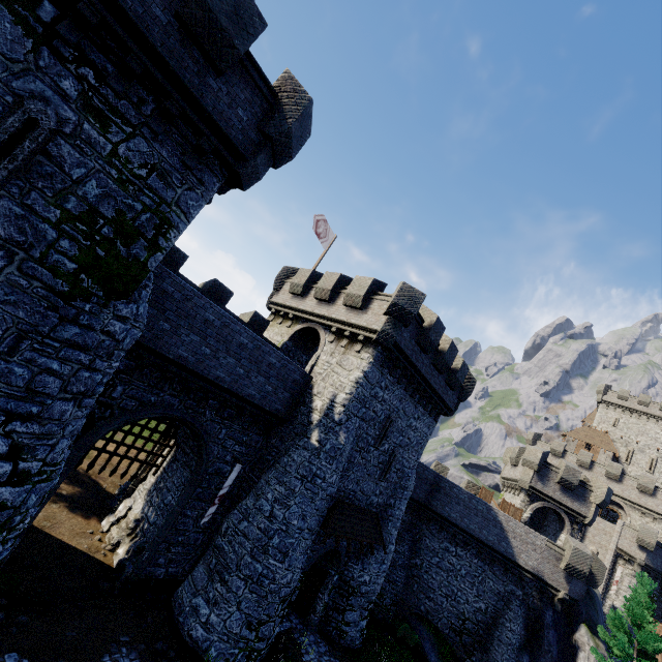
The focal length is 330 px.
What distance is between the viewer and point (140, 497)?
53.1ft

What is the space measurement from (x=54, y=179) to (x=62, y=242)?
131 centimetres

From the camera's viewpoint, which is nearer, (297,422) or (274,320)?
(297,422)

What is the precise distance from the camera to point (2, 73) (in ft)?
20.6

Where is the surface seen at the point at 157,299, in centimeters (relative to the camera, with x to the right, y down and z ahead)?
(-604, -110, 1155)

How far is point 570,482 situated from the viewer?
2819cm

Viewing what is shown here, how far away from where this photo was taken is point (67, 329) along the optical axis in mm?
7695

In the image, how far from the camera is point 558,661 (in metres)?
21.5

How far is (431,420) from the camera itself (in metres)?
21.8

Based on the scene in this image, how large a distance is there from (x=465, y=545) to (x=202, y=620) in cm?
2001

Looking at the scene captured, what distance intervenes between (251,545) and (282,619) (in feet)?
16.8

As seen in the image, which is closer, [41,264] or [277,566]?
[41,264]

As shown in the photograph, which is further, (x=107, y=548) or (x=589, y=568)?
(x=589, y=568)

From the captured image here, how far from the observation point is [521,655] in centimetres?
2155

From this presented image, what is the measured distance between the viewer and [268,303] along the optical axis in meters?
22.9

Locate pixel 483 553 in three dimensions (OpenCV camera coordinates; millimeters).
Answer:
(11351, 16583, 24625)

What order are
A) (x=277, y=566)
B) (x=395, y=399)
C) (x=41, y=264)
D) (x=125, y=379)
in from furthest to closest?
(x=395, y=399) → (x=277, y=566) → (x=125, y=379) → (x=41, y=264)

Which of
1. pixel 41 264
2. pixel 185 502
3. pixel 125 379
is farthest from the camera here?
pixel 185 502

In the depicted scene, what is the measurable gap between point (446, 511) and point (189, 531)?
19.1m

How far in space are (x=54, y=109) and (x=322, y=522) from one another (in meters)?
16.8

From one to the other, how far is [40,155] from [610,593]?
53419 mm

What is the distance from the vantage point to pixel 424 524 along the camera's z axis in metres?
25.7

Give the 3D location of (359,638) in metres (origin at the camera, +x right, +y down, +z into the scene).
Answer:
(1.58, 17.08, 18.38)
